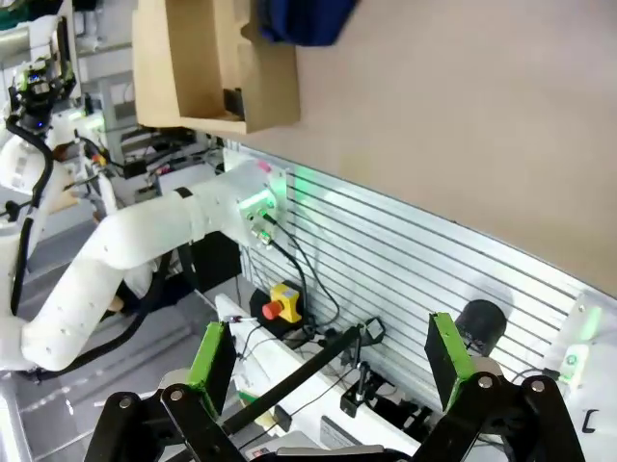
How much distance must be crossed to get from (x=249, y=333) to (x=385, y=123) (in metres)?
0.638

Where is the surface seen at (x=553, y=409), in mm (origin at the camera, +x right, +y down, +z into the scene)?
(75, 52, 79)

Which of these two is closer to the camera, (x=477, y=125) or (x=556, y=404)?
(x=556, y=404)

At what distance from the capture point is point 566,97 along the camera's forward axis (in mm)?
217

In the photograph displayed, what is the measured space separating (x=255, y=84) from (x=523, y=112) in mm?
262

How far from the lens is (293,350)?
0.774 m

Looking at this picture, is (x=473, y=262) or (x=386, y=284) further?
(x=386, y=284)

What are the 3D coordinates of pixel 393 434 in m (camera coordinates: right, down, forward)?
(0.178, 0.411, 0.639)

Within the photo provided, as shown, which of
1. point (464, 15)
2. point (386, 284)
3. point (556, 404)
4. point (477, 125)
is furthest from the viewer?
point (386, 284)

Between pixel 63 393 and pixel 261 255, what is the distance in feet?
8.946

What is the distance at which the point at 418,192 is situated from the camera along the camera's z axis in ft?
1.168

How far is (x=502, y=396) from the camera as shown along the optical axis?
0.091 m

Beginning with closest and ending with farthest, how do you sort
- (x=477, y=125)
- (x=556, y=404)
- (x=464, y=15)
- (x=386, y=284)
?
1. (x=556, y=404)
2. (x=464, y=15)
3. (x=477, y=125)
4. (x=386, y=284)

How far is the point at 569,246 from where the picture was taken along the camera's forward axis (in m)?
0.267

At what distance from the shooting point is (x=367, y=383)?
28.32 inches

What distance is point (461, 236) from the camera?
0.487 meters

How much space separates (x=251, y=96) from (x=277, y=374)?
0.684 metres

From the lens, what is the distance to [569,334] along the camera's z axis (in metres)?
0.400

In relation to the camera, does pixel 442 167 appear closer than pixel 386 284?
Yes

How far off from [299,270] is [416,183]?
434mm

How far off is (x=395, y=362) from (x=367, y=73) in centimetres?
58.0

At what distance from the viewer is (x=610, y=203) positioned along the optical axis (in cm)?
22.4

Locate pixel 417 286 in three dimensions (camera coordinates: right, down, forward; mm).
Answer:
(188, 83, 582)
